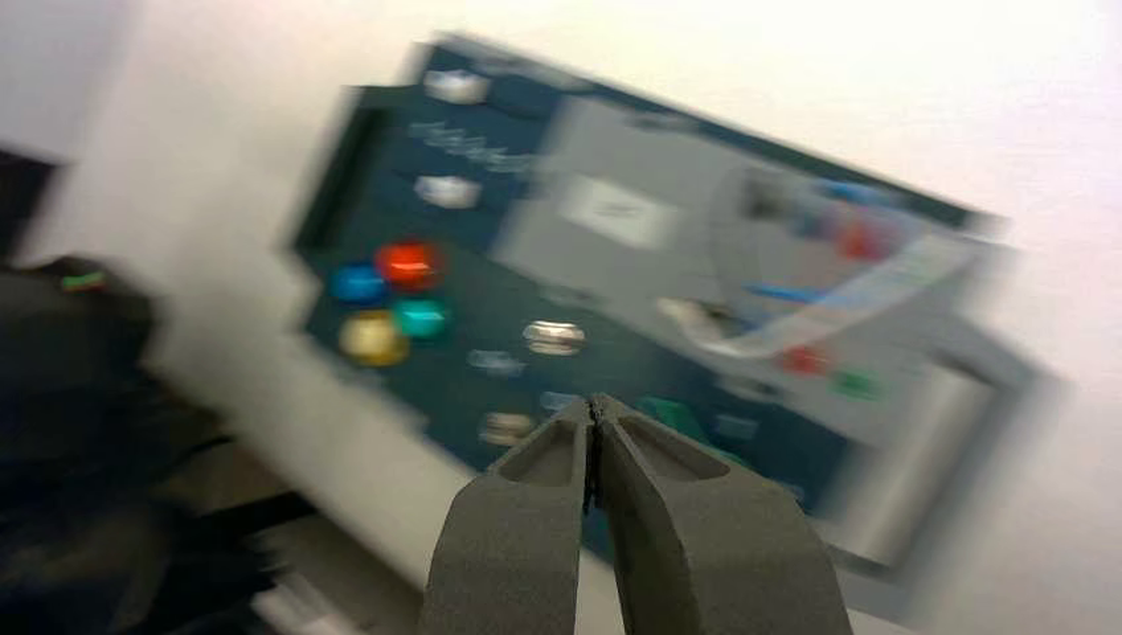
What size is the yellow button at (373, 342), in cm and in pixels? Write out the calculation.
Actual span: about 3.3 cm
Edges: (371, 309), (375, 366)
Span in the image = sqrt((375 - 371)^2 + (366 - 309)^2) = 57 px
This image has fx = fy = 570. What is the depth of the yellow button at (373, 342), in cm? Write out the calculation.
Depth = focal length * actual span / span in the image = 570 * 3.3 / 57 = 33.0 cm
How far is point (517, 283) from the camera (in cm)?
30.3
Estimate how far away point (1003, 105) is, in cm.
24.0
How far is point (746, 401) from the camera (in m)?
0.26
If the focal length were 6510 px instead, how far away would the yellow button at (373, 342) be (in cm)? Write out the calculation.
Depth = focal length * actual span / span in the image = 6510 * 3.3 / 57 = 376.9 cm
